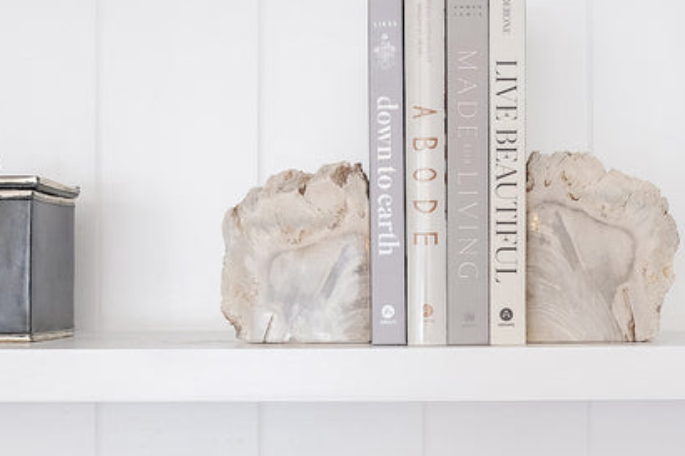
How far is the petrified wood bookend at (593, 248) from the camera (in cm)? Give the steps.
Edges: (588, 154), (588, 345)
Real span: about 13.8 cm
Span in the image = 345 - 154 = 191 px
Focal length: about 1330 px
Depth = focal length * real span / span in the image = 1330 * 13.8 / 191 = 96.1 cm
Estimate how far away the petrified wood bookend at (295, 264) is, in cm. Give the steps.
Edges: (295, 170), (295, 345)
Real span: about 12.7 cm
Span in the image = 345 - 170 = 175 px
Depth = focal length * real span / span in the image = 1330 * 12.7 / 175 = 96.5 cm
